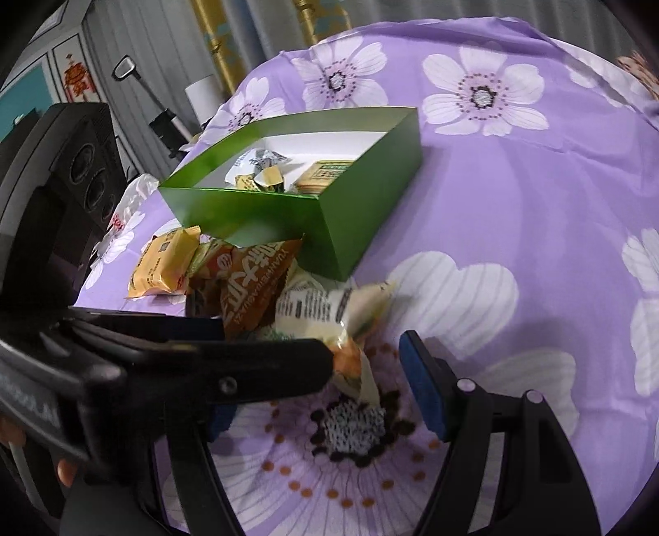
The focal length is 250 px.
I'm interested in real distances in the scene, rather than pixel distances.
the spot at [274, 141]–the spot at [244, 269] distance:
31.1cm
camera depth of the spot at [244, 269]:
13.8cm
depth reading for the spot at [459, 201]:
20.5cm
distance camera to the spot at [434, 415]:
6.9cm
